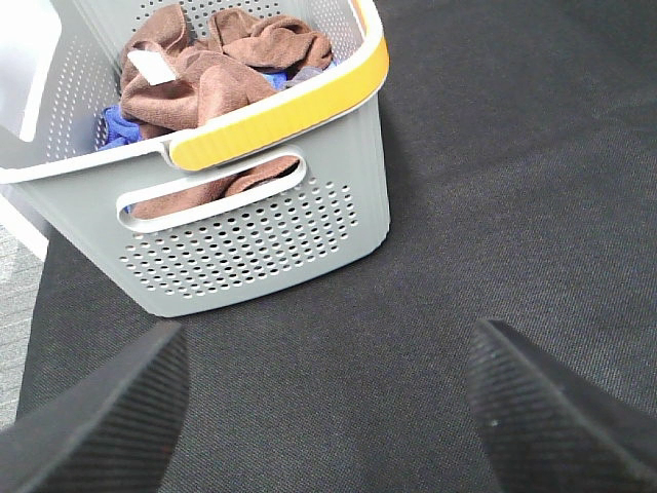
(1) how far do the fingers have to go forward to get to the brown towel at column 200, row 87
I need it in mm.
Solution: 320 mm
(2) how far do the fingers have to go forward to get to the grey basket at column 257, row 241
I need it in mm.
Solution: 243 mm
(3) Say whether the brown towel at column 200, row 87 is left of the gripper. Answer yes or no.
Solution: yes
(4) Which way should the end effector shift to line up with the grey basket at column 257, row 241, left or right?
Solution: left
